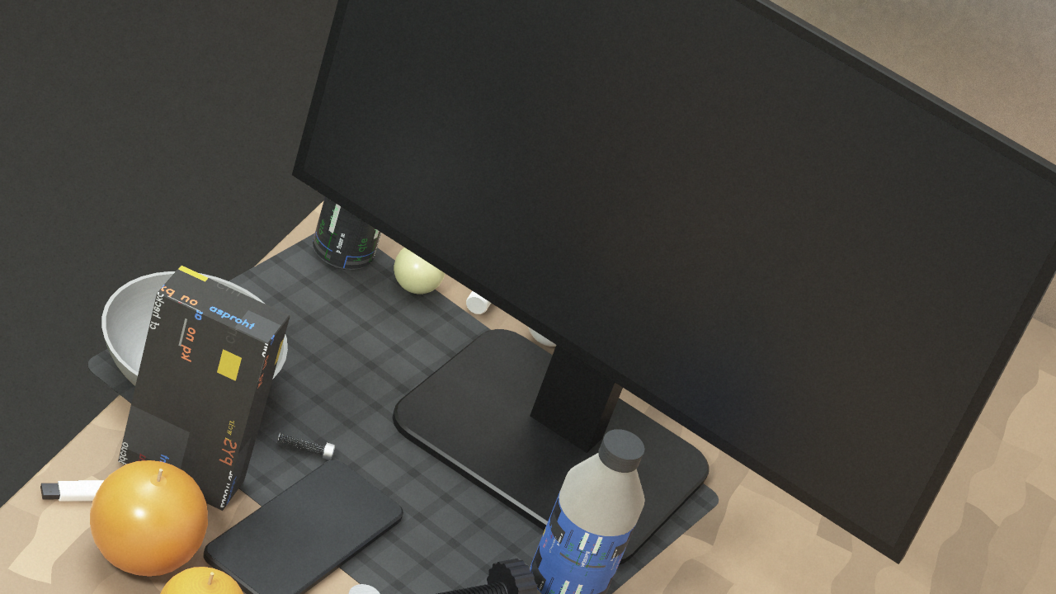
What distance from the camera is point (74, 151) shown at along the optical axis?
3.533 meters

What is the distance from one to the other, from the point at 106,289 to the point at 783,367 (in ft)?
5.819

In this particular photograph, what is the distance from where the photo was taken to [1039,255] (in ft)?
5.159

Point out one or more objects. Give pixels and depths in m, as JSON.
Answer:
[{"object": "box", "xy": [204, 382], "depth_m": 1.672}, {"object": "bolt", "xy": [308, 445], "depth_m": 1.798}]

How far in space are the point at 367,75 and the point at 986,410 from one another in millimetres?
639

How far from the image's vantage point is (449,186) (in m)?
1.819

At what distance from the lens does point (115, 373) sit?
1813 millimetres

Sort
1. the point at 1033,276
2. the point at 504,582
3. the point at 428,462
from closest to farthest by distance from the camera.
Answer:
the point at 1033,276 → the point at 504,582 → the point at 428,462

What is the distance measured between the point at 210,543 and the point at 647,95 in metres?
0.442

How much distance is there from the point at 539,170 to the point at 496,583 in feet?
1.000

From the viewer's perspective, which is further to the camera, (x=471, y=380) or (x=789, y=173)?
(x=471, y=380)

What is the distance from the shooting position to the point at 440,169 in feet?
5.958

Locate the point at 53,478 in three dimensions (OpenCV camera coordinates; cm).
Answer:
(-34.0, 13.0, 171.4)

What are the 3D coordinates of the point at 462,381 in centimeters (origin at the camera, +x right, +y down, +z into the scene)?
(-5.2, 6.7, 189.9)

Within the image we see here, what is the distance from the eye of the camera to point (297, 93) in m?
3.797

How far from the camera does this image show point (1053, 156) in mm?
2111

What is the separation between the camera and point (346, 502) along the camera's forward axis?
1.763 meters
